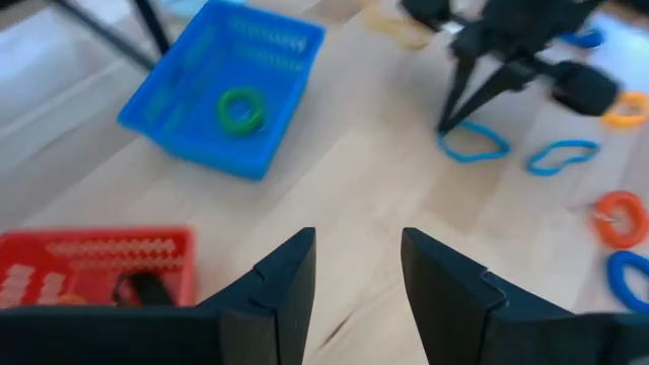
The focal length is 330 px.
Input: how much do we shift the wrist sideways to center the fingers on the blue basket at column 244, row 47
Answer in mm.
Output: Left by 94 millimetres
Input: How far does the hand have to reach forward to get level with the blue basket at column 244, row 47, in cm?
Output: ~25.8 centimetres
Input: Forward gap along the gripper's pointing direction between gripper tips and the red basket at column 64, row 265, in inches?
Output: ~3.7 inches
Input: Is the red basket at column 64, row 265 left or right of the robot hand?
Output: Left
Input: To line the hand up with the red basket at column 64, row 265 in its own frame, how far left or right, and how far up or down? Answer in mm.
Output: Left by 190 millimetres; down by 72 millimetres
